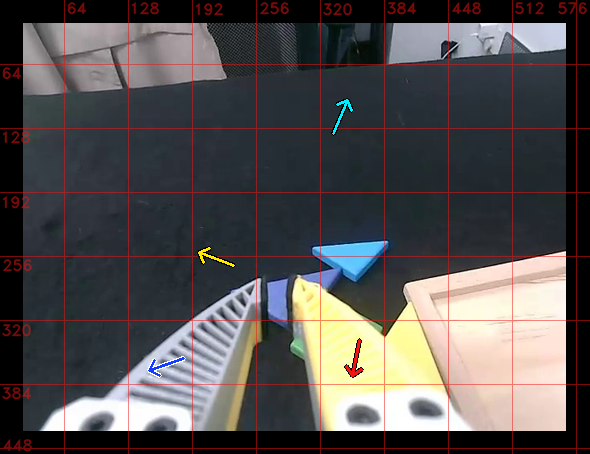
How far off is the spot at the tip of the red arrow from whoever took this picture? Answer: Around 8.8 centimeters
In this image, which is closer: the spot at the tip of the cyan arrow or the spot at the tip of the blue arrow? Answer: The spot at the tip of the blue arrow
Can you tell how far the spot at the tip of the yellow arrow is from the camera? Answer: Around 25.5 centimeters
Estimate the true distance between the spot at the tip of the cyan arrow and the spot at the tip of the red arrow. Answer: Around 31.6 centimeters
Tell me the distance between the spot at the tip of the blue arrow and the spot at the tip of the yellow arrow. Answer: Around 17.4 centimeters
